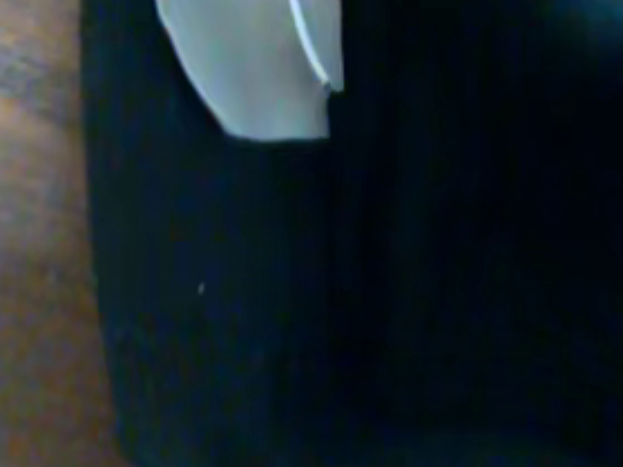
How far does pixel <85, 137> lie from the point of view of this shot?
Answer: I'd say 9.6 cm.
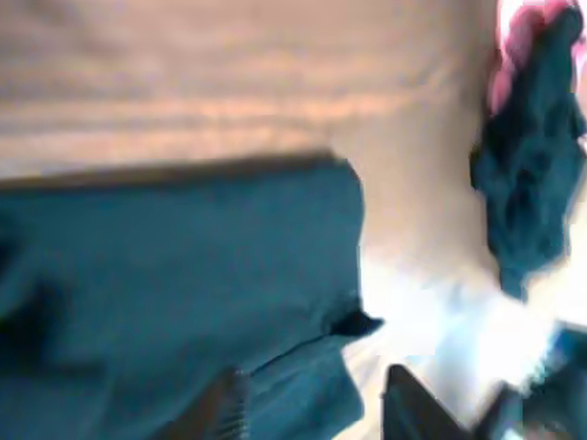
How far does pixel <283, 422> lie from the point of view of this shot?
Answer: I'd say 26.6 cm.
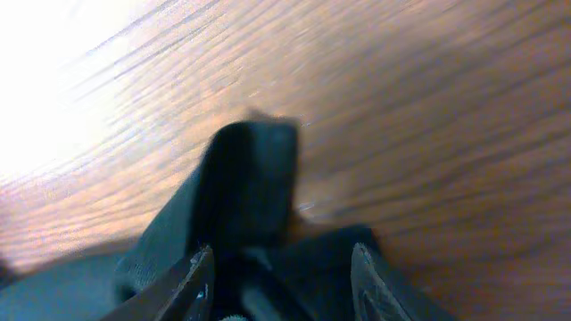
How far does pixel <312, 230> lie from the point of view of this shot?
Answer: I'd say 10.7 cm.
